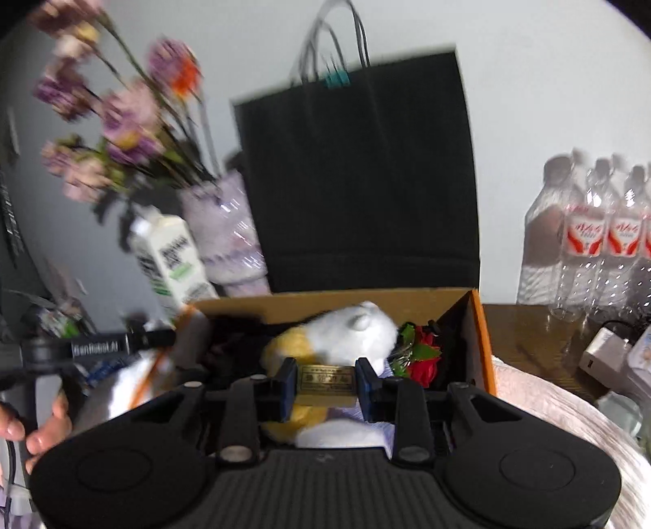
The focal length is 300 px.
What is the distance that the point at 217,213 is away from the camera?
1.199ft

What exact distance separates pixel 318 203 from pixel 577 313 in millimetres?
398

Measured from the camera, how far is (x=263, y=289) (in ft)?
1.444

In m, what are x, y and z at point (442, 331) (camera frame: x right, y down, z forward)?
(0.103, 0.035, 0.256)

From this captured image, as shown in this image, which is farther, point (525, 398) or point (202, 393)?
point (525, 398)

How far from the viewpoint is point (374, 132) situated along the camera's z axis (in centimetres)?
25.2

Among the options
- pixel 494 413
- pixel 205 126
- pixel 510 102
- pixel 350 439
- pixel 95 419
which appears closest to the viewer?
pixel 494 413

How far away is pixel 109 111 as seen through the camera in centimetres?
21.6

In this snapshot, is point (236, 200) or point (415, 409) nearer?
point (415, 409)

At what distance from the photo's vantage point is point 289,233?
1.147ft

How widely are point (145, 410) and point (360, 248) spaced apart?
0.282 m

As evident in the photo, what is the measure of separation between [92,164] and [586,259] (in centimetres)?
66.1

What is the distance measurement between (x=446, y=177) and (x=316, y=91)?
0.508 feet

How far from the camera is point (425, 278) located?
0.304 meters

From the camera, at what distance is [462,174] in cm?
23.0

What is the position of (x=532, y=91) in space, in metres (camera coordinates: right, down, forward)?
(0.232, -0.227, 0.225)

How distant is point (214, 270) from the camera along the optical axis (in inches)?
16.07
